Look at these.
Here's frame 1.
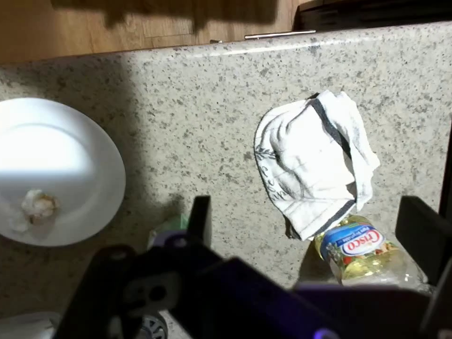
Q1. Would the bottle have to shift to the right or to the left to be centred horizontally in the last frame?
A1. Left

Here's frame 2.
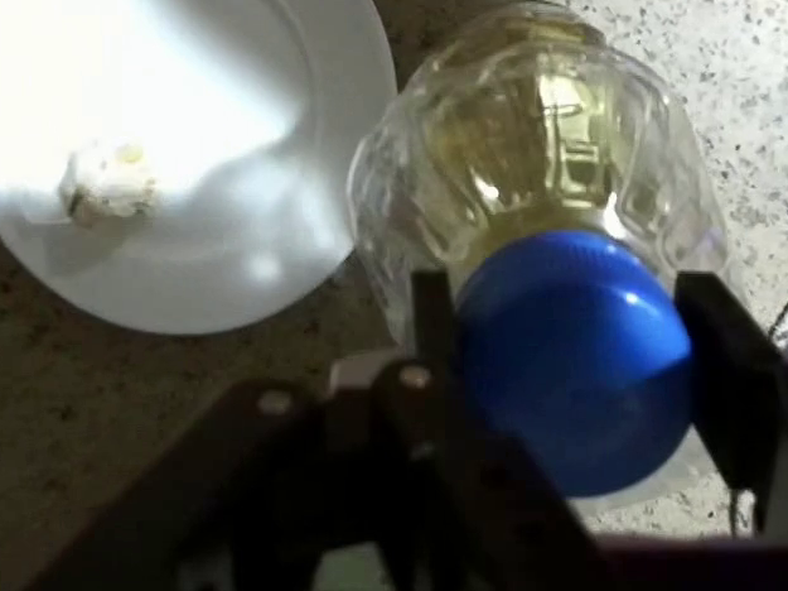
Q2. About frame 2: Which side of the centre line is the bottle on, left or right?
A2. Right

